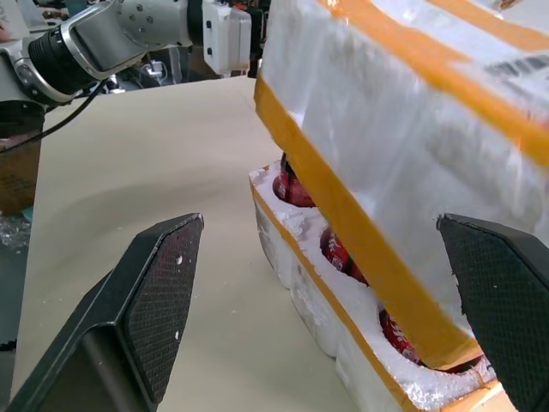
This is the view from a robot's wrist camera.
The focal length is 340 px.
**Distance of the spot at pixel column 514, row 303 from the lens in inches?**
2.7

**In terms of distance from the camera, does the spot at pixel column 353, row 325 exceed the spot at pixel column 176, row 342? Reply YES or NO.**
YES

**What's the camera's distance to the spot at pixel column 388, row 385 in inches?**
7.3

